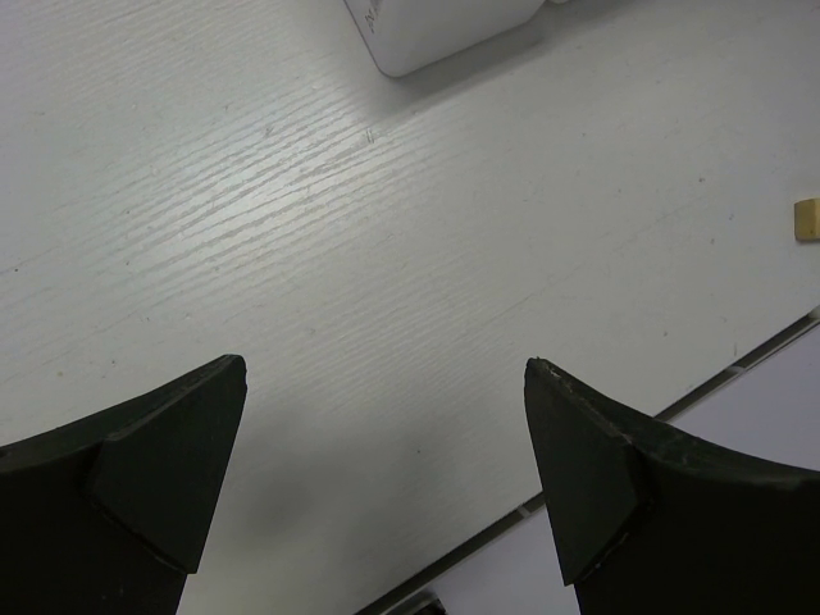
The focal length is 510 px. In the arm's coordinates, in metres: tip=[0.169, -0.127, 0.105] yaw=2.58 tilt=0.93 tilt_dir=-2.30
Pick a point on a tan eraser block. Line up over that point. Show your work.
Tan eraser block: pixel (807, 210)
Going straight down, the gripper lands at: (348, 351)
Gap right in the picture ≈ 0.261 m
Gap up in the picture ≈ 0.077 m
Picture right, in the arm's axes = (cos(yaw), sin(yaw)) = (cos(2.58), sin(2.58)) = (-0.846, 0.533)
Picture up, in the arm's axes = (-sin(yaw), cos(yaw)) = (-0.533, -0.846)
Move = gap right × picture right + gap up × picture up = 0.261 × (-0.846, 0.533) + 0.077 × (-0.533, -0.846) = (-0.262, 0.074) m
New position = tip + move = (0.169, -0.127) + (-0.262, 0.074) = (-0.093, -0.053) m
Length of the move = √((-0.262)² + 0.074²) = 0.272 m
Lined up already (within 0.02 m)? 0.272 ≥ 0.02, so no
